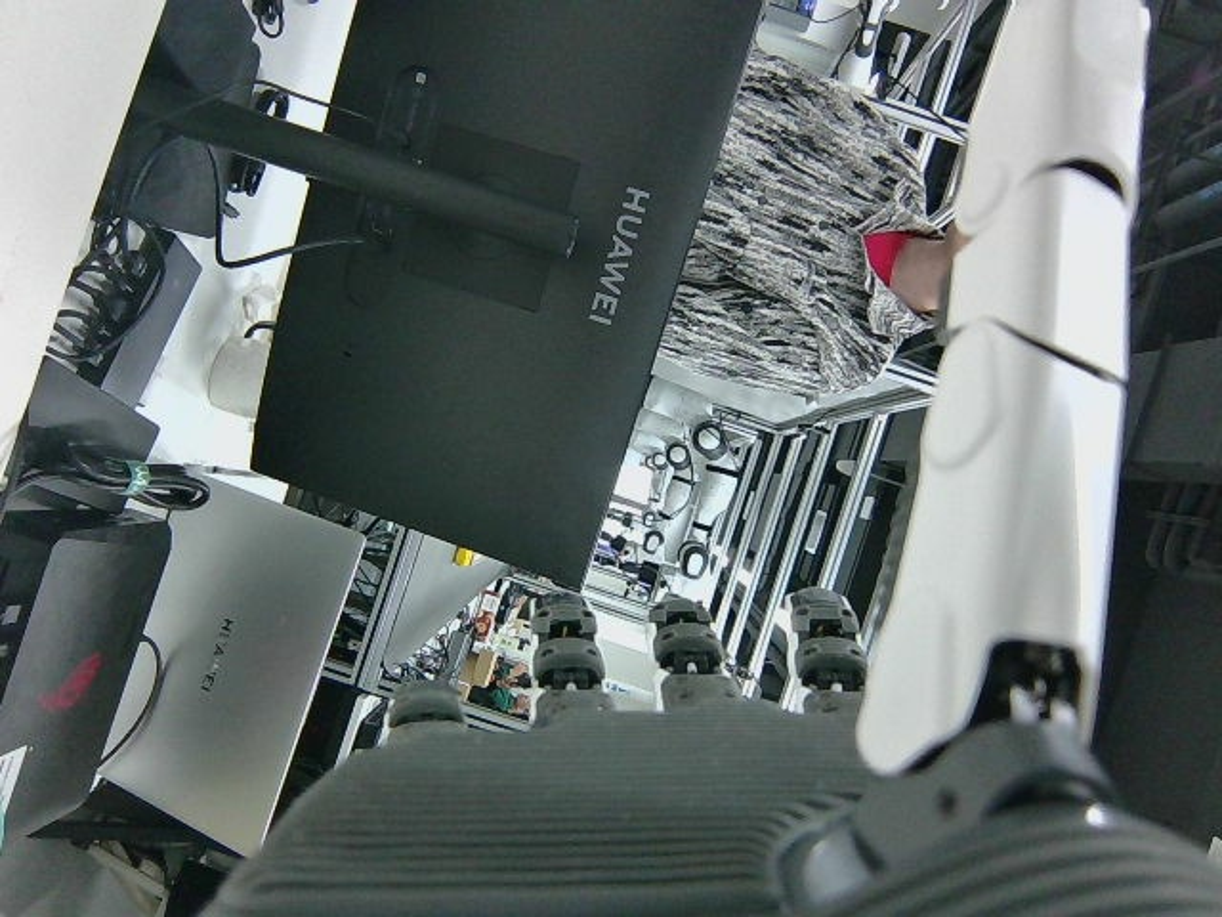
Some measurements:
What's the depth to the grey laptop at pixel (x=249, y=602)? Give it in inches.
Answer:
33.3in
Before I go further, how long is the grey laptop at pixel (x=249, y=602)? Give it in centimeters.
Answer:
31.0cm
